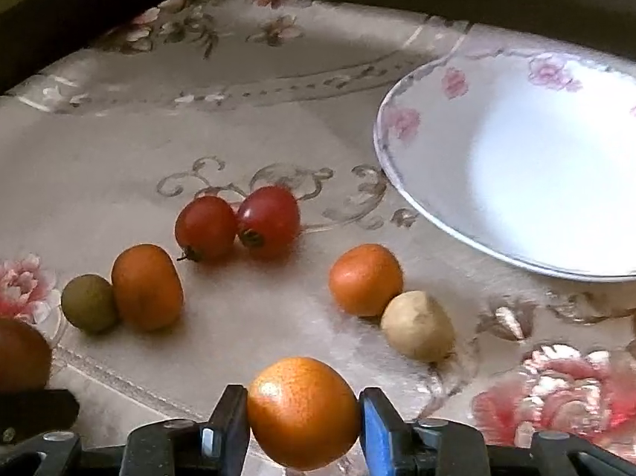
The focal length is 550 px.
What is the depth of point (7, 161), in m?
0.296
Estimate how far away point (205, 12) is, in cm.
40.2
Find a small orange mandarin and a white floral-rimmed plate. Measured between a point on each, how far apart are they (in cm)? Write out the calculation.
Small orange mandarin: pixel (302, 413), depth ≈ 12.0 cm
White floral-rimmed plate: pixel (551, 180), depth ≈ 24.9 cm
Offset across the image ≈ 14.1 cm
Depth offset = 24.9 - 12.0 = 12.9 cm
Straight-line distance = √(offset across the image² + depth offset²) = √(14.1² + 12.9²) = 19.1 cm
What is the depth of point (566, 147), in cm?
26.1
